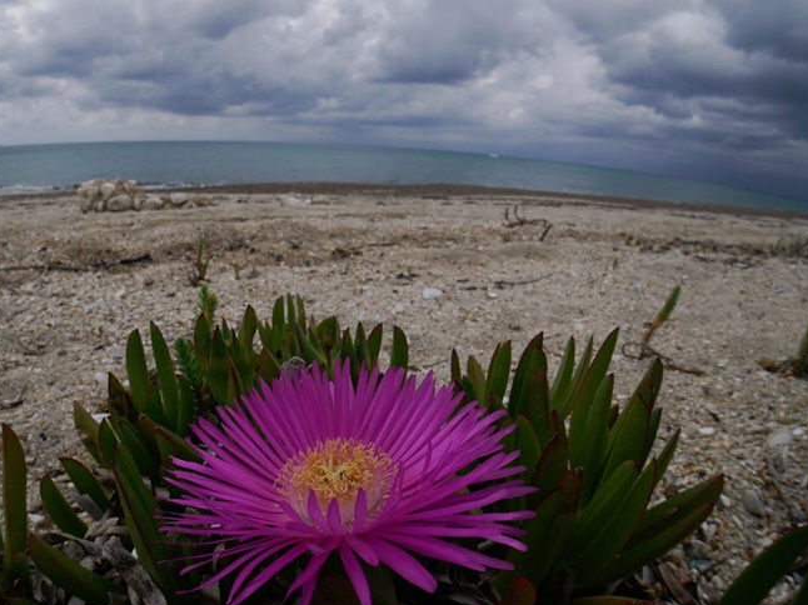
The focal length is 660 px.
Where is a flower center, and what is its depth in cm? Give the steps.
Location: (337, 476)
Endpoints: (275, 483), (394, 471)
Size in pixels = √((394 − 275)² + (483 − 471)²) = 120 px
True size ≈ 3.4 cm
Depth = focal length × true size / size in pixels = 660 × 3.4 / 120 = 18.7 cm
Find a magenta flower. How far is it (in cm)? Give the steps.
Location: (347, 483)
Endpoints: (179, 488), (522, 470)
Size in pixels = √((522 − 179)² + (488 − 470)²) = 343 px
True size ≈ 9.6 cm
Depth = focal length × true size / size in pixels = 660 × 9.6 / 343 = 18.5 cm
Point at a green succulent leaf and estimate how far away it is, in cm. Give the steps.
Location: (15, 506)
Endpoints: (8, 425), (18, 579)
Size in pixels = √((18 − 8)² + (579 − 425)²) = 154 px
True size ≈ 4.6 cm
Depth = focal length × true size / size in pixels = 660 × 4.6 / 154 = 19.7 cm
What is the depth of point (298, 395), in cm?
20.3
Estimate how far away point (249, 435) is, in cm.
19.8
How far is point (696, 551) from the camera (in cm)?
28.2
